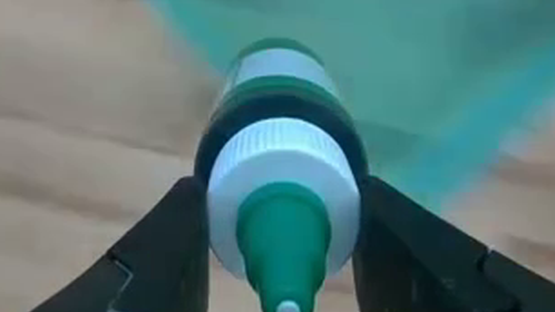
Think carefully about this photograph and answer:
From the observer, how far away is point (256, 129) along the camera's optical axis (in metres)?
0.10

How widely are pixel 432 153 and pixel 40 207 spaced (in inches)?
8.71

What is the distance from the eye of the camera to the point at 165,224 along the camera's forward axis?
8.5cm

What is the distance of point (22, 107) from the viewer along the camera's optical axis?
1.041 feet

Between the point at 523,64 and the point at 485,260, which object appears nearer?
the point at 485,260

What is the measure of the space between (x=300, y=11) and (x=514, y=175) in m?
0.15

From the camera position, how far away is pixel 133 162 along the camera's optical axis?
0.33m

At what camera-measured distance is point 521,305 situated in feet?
0.22

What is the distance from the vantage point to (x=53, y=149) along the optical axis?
1.054 feet

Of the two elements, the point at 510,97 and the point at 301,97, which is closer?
the point at 301,97

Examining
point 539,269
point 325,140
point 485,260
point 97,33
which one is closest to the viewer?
point 485,260

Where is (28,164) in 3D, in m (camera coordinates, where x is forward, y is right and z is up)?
(0.321, -0.139, -0.004)

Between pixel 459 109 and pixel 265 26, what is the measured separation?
0.12 m

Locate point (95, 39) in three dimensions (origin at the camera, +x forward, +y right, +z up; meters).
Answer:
(0.316, -0.101, 0.065)

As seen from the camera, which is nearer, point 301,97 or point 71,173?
point 301,97

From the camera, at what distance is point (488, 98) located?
1.107 ft

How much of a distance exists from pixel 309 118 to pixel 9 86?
26.4 centimetres

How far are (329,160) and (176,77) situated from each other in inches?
9.56

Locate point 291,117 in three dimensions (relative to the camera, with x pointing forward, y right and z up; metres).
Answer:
(0.103, 0.002, 0.007)

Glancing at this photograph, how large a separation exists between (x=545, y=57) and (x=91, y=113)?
255 mm

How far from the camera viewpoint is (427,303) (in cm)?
8.1

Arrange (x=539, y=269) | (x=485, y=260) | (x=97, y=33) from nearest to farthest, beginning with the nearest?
1. (x=485, y=260)
2. (x=97, y=33)
3. (x=539, y=269)

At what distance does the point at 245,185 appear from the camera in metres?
0.09
